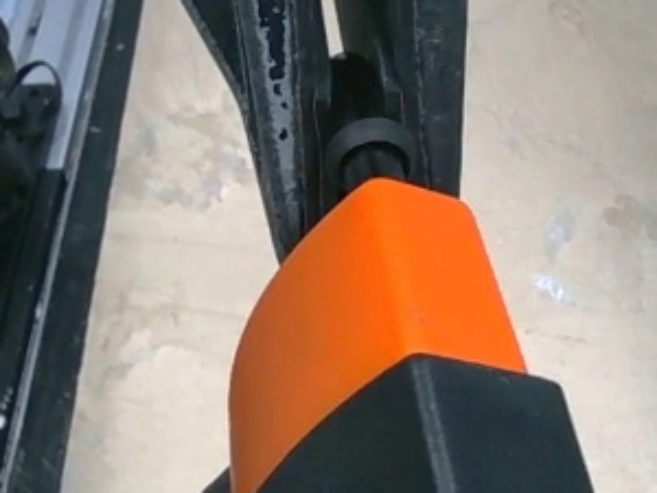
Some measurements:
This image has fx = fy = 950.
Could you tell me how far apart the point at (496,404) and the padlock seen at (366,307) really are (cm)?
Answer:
1.6 cm
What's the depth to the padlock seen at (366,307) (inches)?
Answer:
3.4 in
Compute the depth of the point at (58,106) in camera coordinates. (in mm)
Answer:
626 mm
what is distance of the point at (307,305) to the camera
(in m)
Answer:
0.096 m
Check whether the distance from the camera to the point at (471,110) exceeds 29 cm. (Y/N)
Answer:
Y
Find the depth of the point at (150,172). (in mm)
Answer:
589 mm
